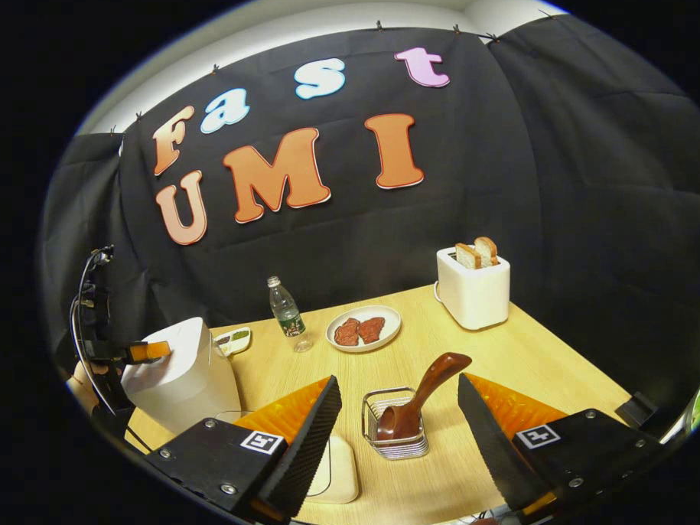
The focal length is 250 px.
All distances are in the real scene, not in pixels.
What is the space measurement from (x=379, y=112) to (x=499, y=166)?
495mm

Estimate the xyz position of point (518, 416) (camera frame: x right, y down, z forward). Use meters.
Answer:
(0.069, 0.077, 0.067)

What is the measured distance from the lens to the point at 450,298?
0.554 meters

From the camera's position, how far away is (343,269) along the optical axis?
2.866 feet

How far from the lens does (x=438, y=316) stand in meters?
0.599

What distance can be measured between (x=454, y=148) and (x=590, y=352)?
3.310 feet

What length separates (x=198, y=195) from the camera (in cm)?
80.4

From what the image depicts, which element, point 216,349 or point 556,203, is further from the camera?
point 556,203

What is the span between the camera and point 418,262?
2.806ft

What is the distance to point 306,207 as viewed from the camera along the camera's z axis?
81.1 centimetres

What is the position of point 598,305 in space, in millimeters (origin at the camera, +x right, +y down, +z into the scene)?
(819, 160, 486)

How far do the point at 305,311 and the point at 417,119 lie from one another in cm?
90.6

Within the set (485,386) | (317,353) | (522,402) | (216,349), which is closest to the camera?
(522,402)

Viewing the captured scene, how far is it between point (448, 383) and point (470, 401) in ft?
1.061

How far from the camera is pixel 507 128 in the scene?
2.186ft

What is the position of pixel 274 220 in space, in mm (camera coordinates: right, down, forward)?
(-271, -165, 828)

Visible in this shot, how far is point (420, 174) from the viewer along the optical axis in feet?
2.491

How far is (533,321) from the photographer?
434mm

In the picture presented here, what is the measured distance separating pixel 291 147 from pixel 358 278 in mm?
581

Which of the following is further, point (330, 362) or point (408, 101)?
point (408, 101)

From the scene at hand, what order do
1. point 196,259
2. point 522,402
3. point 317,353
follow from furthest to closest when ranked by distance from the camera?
point 196,259
point 317,353
point 522,402

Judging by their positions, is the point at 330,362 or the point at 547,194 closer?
the point at 330,362

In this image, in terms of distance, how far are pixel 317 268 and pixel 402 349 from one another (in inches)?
18.78
